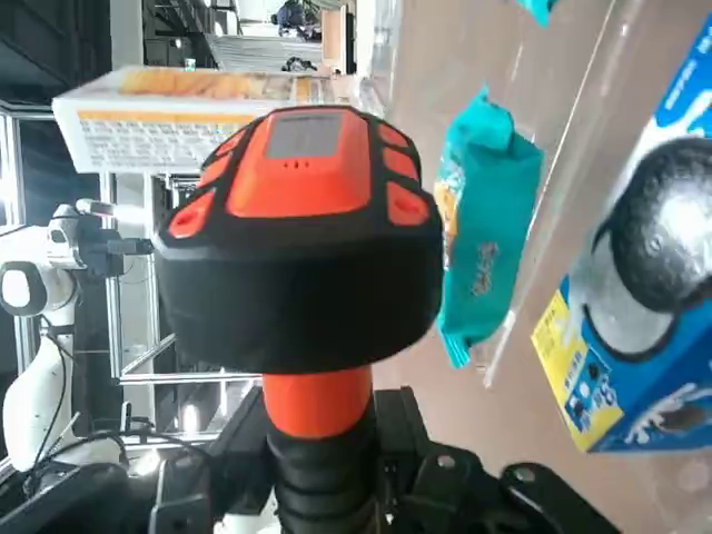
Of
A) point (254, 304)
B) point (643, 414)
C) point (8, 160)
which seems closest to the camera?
point (254, 304)

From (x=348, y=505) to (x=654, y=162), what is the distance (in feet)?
0.444

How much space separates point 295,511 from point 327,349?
2.41 inches

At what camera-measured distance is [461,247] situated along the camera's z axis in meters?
0.188

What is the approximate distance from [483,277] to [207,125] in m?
0.149

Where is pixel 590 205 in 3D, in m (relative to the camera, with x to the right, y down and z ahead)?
(0.094, -0.027, 0.174)

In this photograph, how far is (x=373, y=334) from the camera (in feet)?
0.253

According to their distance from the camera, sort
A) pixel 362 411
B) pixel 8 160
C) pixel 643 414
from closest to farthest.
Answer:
pixel 362 411 → pixel 643 414 → pixel 8 160

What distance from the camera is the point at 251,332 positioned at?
7.4 cm

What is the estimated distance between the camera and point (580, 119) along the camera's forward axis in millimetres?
176

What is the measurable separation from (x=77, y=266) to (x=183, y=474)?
90.1 cm

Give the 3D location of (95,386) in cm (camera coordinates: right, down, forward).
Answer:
(-260.5, 113.5, 420.7)

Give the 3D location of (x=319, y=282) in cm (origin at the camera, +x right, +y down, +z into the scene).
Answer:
(-0.7, 0.2, 7.1)

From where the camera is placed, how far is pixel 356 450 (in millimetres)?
108

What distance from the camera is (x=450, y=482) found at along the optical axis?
0.096 metres

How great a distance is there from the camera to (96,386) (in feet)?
13.809

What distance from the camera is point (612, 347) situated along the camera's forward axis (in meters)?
0.149

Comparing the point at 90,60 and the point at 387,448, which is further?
the point at 90,60

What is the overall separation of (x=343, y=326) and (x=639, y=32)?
156mm

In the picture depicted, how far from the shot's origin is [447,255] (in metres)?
0.192

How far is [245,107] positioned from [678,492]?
11.70 inches

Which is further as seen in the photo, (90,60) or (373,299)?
(90,60)
